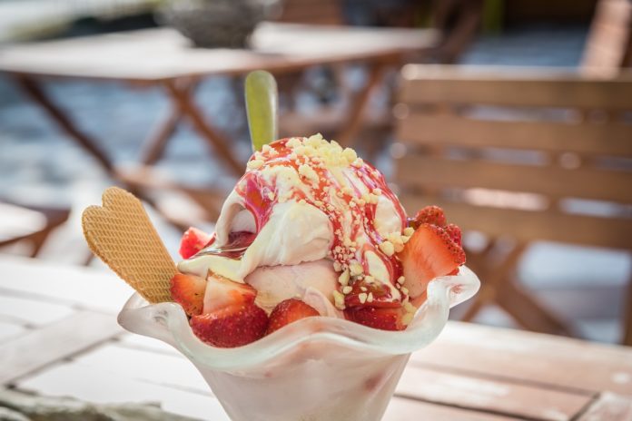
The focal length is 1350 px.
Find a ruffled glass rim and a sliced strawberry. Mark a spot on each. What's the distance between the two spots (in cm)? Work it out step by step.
Ruffled glass rim: at (295, 331), depth ≈ 39.5 cm
Sliced strawberry: at (231, 326), depth ≈ 41.3 cm
Offset in the image plane ≈ 2.0 cm
Depth offset = 41.3 − 39.5 = 1.8 cm
Total distance = √(offset in the image plane² + depth offset²) = √(2.0² + 1.8²) = 2.7 cm
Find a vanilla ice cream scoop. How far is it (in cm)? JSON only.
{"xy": [309, 226], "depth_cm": 43.3}
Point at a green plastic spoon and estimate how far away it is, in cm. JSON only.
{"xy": [261, 107], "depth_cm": 48.6}
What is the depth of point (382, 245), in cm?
44.4
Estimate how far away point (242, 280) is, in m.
0.433
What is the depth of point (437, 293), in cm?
41.7
